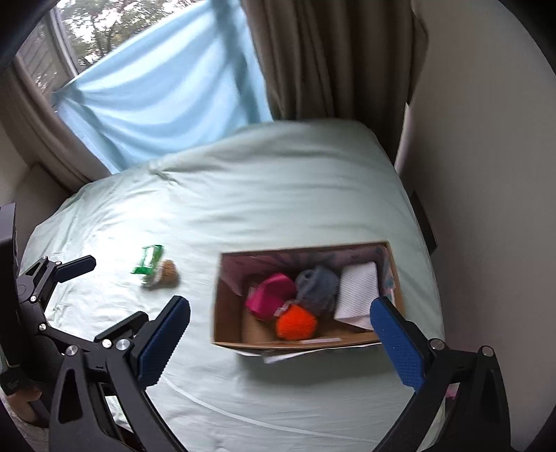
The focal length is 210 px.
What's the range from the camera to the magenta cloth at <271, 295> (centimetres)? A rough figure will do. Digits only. 37
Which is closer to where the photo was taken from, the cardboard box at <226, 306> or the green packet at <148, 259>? cardboard box
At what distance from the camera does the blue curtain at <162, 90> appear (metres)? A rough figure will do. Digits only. 0.71
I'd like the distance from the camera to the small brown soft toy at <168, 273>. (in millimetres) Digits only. 473
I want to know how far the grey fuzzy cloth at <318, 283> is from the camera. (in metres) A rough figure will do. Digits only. 0.35
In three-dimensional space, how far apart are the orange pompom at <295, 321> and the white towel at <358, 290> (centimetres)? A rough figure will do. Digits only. 12
